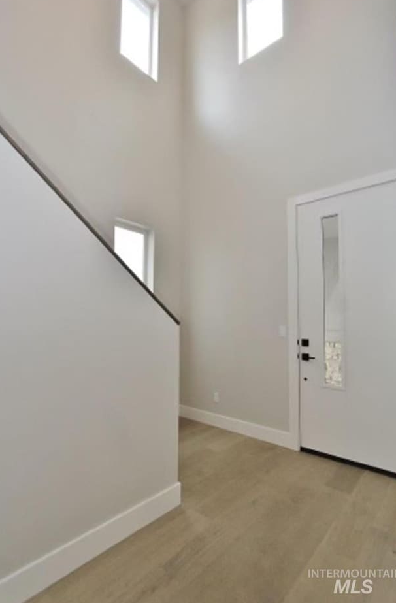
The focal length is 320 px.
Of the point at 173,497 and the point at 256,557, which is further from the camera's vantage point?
the point at 173,497

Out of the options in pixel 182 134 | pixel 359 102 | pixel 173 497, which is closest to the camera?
pixel 173 497

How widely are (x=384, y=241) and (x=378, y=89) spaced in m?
1.33

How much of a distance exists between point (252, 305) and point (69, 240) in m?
2.35

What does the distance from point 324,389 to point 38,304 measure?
8.45ft

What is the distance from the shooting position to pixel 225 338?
3.78 meters

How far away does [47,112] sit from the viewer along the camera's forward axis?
2.93 meters

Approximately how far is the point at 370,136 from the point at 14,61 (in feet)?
10.4

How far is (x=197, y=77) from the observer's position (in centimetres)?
432

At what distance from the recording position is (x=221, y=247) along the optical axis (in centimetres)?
387

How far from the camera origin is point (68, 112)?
3.09 m

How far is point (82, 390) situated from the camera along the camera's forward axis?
5.43 feet

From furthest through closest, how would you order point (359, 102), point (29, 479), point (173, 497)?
point (359, 102) > point (173, 497) > point (29, 479)

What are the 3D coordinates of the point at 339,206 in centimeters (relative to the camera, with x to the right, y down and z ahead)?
(131, -88, 296)

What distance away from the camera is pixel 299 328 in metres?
3.18

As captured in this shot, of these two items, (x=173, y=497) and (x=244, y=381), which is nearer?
(x=173, y=497)

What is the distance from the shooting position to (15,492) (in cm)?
141

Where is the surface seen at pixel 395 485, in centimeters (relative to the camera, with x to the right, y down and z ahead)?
(151, 141, 248)

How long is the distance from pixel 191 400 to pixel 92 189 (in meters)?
2.76

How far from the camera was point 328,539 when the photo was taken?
1.88 m

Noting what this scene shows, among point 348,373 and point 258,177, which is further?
point 258,177

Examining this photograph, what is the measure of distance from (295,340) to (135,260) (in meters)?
2.10

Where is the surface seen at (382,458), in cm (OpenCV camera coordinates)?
(152, 129, 265)
